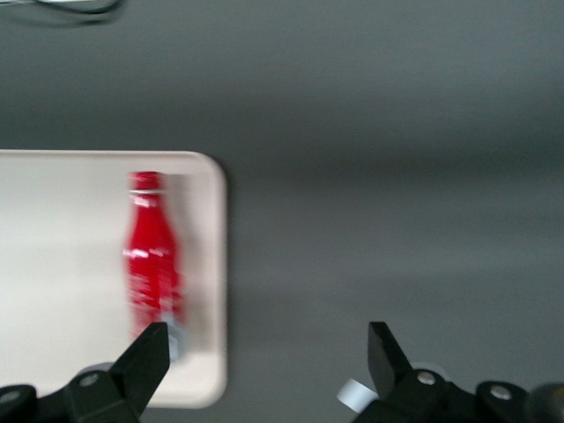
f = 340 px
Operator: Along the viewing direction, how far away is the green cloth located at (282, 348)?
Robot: No green cloth in this image.
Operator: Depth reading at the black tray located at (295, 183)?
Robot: Not visible.
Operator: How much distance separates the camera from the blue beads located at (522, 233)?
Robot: No blue beads visible.
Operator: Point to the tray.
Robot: (70, 264)
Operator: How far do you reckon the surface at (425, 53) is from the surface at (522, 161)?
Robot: 149 millimeters.
